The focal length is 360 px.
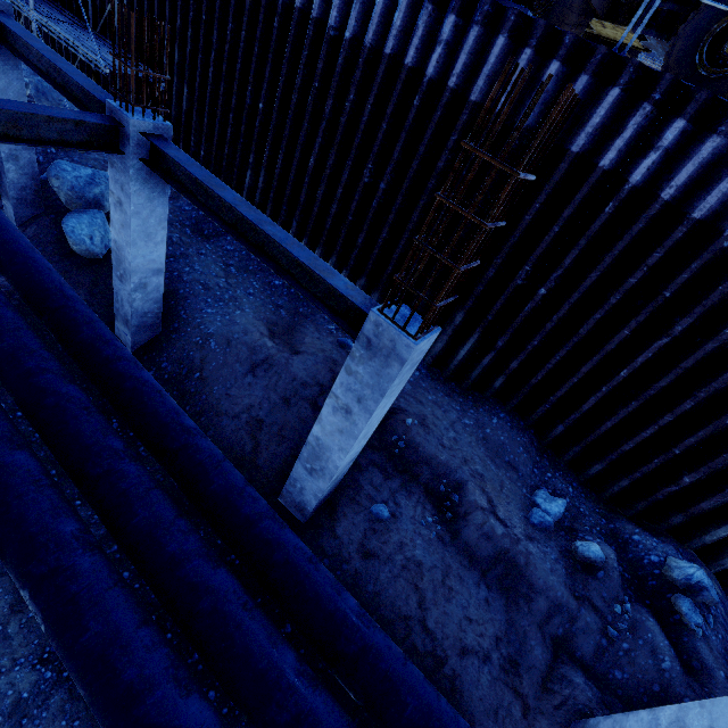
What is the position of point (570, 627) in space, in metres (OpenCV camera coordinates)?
(3.17, 4.04, 5.58)

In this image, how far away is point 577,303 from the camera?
259 inches

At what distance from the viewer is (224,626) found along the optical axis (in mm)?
3701

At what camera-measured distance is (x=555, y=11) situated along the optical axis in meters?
7.73

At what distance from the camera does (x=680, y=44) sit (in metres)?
6.40

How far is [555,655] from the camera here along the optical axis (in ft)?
17.8

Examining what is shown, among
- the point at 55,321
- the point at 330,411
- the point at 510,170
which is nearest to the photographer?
the point at 510,170

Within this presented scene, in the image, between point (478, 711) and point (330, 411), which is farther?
point (478, 711)

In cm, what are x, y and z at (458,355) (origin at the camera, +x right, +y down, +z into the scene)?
(214, -19, 821)

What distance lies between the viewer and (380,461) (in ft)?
22.2

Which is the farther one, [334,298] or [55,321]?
[55,321]

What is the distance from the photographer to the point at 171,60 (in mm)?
10273

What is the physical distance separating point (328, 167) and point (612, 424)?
8127 millimetres

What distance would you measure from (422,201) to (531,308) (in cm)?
309

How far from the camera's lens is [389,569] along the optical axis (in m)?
5.70

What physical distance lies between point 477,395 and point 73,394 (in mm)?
7254

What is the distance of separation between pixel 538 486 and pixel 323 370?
4.84 m

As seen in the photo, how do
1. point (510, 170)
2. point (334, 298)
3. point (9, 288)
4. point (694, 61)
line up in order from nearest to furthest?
1. point (510, 170)
2. point (334, 298)
3. point (694, 61)
4. point (9, 288)

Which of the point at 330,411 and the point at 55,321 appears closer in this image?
the point at 330,411

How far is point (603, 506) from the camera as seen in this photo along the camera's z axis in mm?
7254

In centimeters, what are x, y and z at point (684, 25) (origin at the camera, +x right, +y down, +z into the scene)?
(559, -591, 636)

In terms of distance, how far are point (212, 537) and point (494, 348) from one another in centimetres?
630

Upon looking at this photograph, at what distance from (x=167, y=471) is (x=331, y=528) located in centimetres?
264
